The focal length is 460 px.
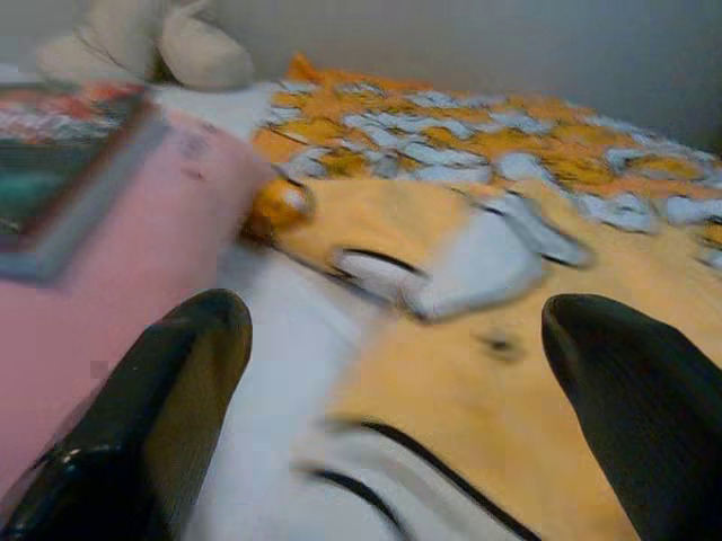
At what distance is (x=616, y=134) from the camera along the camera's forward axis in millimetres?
891

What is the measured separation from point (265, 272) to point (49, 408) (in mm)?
228

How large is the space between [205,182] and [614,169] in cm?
62.5

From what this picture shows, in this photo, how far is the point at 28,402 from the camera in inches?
6.86

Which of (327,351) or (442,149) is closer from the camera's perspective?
(327,351)

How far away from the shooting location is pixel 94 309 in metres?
0.206

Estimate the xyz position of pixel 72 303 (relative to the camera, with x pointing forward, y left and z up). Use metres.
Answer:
(0.203, 0.127, -0.018)

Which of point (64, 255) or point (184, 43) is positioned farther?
point (184, 43)

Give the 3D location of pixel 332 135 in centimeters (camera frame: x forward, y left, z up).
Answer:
(75.3, 4.3, 21.1)

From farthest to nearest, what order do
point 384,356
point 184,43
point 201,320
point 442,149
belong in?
point 184,43 → point 442,149 → point 384,356 → point 201,320

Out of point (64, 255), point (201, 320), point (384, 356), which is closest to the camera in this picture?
point (201, 320)

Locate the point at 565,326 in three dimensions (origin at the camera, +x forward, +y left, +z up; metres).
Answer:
(0.095, -0.043, -0.013)

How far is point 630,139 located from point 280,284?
2.650 feet

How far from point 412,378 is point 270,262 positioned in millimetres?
202

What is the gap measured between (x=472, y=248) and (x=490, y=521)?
0.169 metres

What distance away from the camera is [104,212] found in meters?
0.246

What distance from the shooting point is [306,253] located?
0.401 m

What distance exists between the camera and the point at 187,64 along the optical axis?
1.037 meters

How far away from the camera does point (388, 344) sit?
0.270 m

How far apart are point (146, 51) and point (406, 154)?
753mm

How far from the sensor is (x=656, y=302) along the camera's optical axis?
0.981 feet

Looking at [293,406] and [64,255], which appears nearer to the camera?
[64,255]

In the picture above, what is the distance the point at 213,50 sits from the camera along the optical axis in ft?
3.385
